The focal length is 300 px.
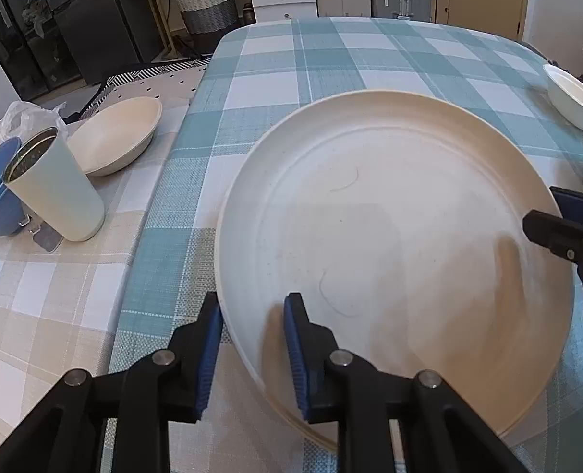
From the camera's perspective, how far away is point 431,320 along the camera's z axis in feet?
0.52

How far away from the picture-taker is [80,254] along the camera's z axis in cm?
32.5

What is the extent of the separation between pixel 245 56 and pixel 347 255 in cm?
39.5

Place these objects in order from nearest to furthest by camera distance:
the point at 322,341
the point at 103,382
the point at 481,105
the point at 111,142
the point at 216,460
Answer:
the point at 103,382, the point at 322,341, the point at 216,460, the point at 481,105, the point at 111,142

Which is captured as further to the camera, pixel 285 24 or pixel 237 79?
pixel 285 24

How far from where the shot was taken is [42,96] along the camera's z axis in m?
1.82

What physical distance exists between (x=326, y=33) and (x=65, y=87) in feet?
8.75

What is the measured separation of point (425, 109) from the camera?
0.20m

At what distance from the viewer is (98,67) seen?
64.25 inches

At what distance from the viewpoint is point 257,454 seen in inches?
5.09

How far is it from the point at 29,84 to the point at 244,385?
3056 mm

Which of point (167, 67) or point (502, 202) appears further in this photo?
point (167, 67)

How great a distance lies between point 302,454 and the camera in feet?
0.42

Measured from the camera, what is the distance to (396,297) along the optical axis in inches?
6.44

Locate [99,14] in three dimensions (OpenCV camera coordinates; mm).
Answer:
(-1282, -1558, 1255)

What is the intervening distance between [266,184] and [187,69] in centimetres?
189.3

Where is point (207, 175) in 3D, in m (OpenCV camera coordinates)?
(-0.075, -0.055, 0.252)

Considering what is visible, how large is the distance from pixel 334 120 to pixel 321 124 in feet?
0.04

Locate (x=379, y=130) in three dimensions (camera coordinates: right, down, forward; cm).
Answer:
(6.8, -7.8, 20.4)

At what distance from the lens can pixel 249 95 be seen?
12.89 inches

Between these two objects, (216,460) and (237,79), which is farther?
(237,79)

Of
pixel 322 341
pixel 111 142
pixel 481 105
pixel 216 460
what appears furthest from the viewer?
pixel 111 142

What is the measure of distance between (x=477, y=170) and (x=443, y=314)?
117 mm
